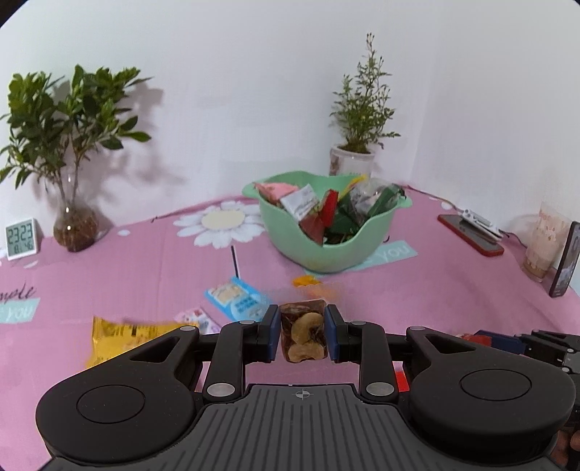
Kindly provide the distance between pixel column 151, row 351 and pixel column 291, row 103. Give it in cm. around 53.6 cm
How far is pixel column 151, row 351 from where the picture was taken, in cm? around 7.7 cm
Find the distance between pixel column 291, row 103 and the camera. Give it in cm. around 50.0 cm
